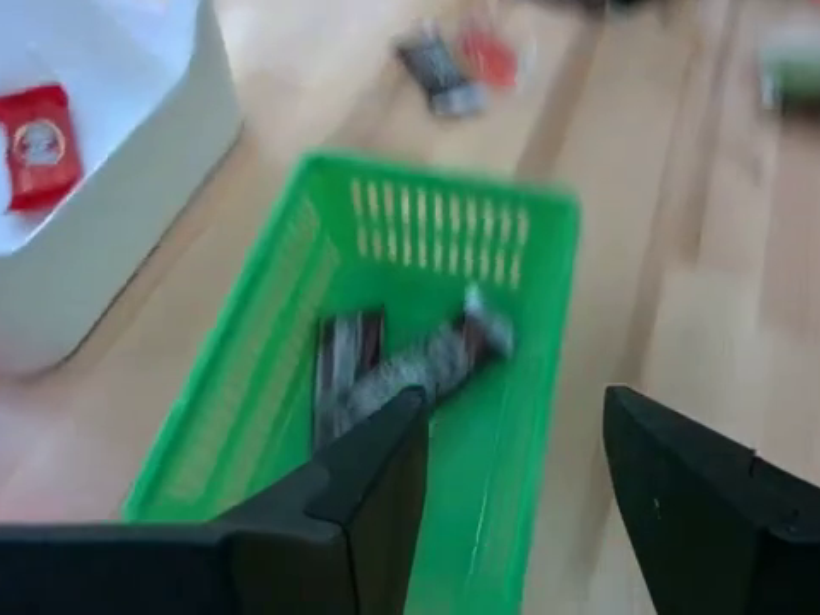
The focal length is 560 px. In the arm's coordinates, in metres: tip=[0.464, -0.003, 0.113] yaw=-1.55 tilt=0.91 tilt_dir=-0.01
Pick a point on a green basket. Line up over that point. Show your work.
Green basket: at (385, 233)
Spot straight below the gripper: (490, 510)
Gap right in the picture: about -0.044 m
Gap up in the picture: about 0.117 m
Picture right, in the arm's axes = (cos(yaw), sin(yaw)) = (cos(-1.55), sin(-1.55)) = (0.021, -1.000)
Picture up, in the arm's axes = (-sin(yaw), cos(yaw)) = (1.000, 0.021)
Move = gap right * picture right + gap up * picture up = -0.044 * (0.021, -1.000) + 0.117 * (1.000, 0.021) = (0.116, 0.046) m
Target = tip + move = (0.464, -0.003) + (0.116, 0.046) = (0.580, 0.043) m
Length of the move = sqrt(0.116^2 + 0.046^2) = 0.125 m
Lined up before moving (within 0.02 m)? 0.125 >= 0.02, so no
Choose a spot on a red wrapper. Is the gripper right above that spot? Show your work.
Red wrapper: at (31, 110)
Spot straight below the gripper: (490, 510)
Gap right in the picture: about -0.239 m
Gap up in the picture: about 0.205 m
Picture right, in the arm's axes = (cos(yaw), sin(yaw)) = (cos(-1.55), sin(-1.55)) = (0.021, -1.000)
Picture up, in the arm's axes = (-sin(yaw), cos(yaw)) = (1.000, 0.021)
Move = gap right * picture right + gap up * picture up = -0.239 * (0.021, -1.000) + 0.205 * (1.000, 0.021) = (0.200, 0.243) m
Target = tip + move = (0.464, -0.003) + (0.200, 0.243) = (0.664, 0.240) m
Length of the move = sqrt(0.200^2 + 0.243^2) = 0.315 m
Lined up (within 0.02 m)? 0.315 >= 0.02, so no
